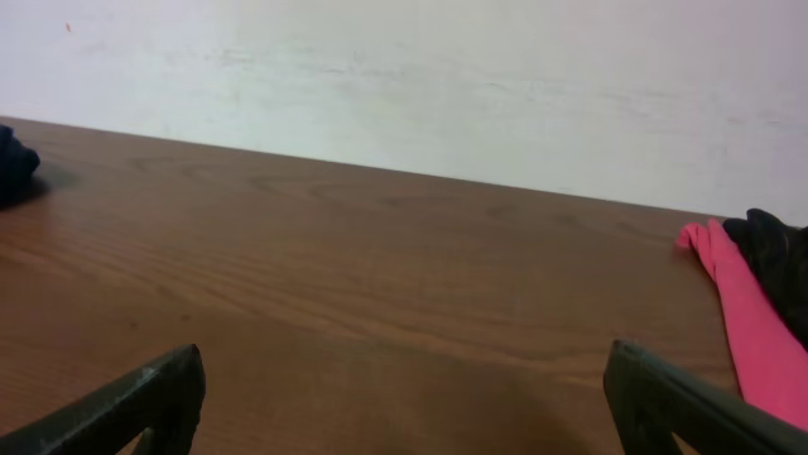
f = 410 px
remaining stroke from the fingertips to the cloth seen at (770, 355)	0.184 meters.
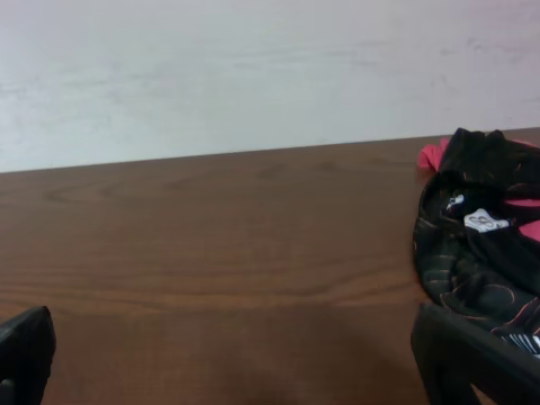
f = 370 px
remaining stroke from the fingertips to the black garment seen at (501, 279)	0.161 meters.
